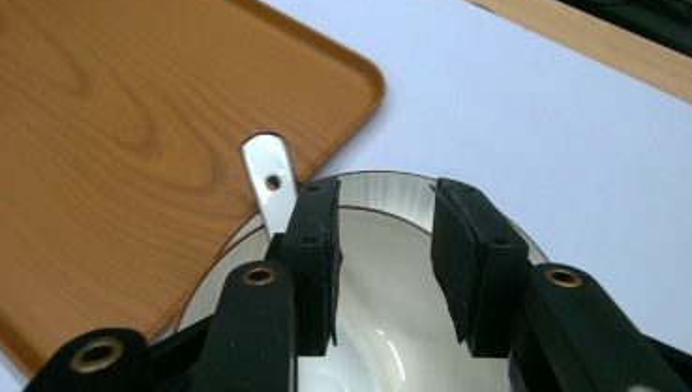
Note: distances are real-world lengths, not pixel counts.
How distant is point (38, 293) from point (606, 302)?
0.823 ft

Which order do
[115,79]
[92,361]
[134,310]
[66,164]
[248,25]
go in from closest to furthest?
[92,361], [134,310], [66,164], [115,79], [248,25]

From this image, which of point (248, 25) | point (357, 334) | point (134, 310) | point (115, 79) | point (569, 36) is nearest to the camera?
point (357, 334)

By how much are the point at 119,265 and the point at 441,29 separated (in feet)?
0.94

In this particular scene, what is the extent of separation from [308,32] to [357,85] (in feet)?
0.19

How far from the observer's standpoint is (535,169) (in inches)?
10.46

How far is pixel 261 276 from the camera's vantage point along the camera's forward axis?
0.238 ft

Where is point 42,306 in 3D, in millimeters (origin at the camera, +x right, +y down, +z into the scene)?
(-154, 56, 208)

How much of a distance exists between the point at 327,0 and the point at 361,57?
0.08 metres

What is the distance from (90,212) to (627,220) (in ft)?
1.06

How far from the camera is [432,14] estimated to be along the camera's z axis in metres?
0.34

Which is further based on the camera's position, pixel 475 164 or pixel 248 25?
pixel 248 25

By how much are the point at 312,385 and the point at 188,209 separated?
0.416 feet

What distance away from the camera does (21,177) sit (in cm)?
24.4

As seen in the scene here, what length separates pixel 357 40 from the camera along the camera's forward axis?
319 mm

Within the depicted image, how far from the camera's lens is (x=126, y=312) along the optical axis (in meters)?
0.21

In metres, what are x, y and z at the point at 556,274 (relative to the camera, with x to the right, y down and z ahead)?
(0.037, 0.014, 0.070)

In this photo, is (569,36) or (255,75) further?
(569,36)

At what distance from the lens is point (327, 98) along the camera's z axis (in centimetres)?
28.5

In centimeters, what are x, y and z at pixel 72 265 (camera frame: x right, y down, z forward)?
(-14.7, 3.7, 21.9)

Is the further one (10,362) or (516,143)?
(516,143)

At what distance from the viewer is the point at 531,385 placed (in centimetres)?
6.7

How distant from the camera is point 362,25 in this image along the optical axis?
1.078 ft
